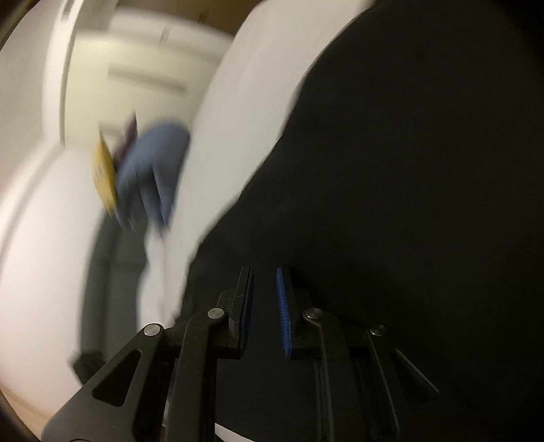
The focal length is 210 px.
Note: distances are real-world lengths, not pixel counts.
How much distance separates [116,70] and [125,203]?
6.135ft

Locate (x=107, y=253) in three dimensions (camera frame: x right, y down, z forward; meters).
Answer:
(-1.415, 0.289, 1.461)

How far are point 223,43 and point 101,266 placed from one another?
8.960ft

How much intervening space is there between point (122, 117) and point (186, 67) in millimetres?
1004

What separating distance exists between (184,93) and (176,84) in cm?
14.0

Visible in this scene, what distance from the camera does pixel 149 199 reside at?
3.066ft

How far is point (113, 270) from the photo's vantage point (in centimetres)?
139.9

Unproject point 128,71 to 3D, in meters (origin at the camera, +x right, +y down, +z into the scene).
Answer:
(-1.537, -1.649, 1.510)

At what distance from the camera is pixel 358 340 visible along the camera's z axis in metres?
0.064

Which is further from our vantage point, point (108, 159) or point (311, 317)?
point (108, 159)

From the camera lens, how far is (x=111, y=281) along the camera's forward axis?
4.377 ft

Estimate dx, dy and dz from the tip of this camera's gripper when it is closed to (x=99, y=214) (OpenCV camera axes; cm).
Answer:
(-170.6, -9.7, 151.9)

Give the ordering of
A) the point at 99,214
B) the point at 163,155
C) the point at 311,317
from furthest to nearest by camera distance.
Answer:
the point at 99,214 → the point at 163,155 → the point at 311,317

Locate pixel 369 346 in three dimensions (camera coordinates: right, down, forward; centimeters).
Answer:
(3.7, 4.5, 6.0)

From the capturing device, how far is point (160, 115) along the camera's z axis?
2051mm

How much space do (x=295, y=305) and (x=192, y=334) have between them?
45 mm

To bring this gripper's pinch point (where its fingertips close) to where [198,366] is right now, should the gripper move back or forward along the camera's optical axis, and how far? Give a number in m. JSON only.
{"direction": "back", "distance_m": 0.079}

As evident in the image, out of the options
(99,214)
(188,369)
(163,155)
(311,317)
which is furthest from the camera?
(99,214)

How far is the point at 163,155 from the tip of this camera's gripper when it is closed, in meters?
0.899

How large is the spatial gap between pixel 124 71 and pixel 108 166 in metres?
1.654

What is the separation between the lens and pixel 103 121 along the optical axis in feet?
6.084

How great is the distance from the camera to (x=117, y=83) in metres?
1.559

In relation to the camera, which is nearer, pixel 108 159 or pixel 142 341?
pixel 142 341

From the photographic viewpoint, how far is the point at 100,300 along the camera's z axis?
117.5cm

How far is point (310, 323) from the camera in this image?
0.244ft
